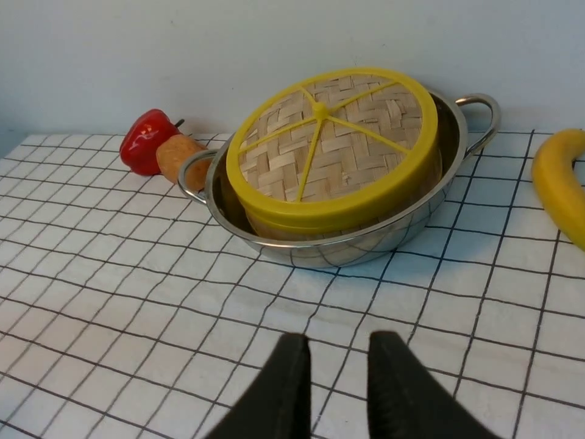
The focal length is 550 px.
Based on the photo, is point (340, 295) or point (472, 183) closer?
point (340, 295)

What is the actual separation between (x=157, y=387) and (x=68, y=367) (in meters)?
0.111

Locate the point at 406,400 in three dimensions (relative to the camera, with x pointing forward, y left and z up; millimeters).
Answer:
(85, -18, -28)

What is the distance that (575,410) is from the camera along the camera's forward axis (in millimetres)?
385

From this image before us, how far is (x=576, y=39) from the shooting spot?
0.542 m

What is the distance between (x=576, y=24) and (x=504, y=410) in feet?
1.238

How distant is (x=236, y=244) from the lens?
0.623m

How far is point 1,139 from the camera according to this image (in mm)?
1067

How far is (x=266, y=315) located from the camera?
53.2cm

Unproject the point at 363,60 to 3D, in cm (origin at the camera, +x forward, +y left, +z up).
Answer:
(65.1, -8.4, 18.8)

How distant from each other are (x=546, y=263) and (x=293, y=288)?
0.775ft

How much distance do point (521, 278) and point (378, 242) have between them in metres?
0.129

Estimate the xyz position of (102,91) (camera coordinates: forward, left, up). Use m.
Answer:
(0.865, 0.289, 0.195)

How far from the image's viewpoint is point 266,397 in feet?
0.287

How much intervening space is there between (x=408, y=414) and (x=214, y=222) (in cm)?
59.3

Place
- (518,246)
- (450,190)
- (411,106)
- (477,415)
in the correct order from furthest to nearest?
(450,190)
(411,106)
(518,246)
(477,415)

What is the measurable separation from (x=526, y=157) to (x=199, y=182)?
0.382 meters

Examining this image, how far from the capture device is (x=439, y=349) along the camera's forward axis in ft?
1.480

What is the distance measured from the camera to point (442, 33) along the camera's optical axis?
592 millimetres

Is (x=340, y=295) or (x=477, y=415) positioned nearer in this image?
(x=477, y=415)

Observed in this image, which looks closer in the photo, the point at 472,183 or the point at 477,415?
the point at 477,415

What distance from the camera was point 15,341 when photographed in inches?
23.88

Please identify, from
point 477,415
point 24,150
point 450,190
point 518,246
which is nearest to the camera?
point 477,415
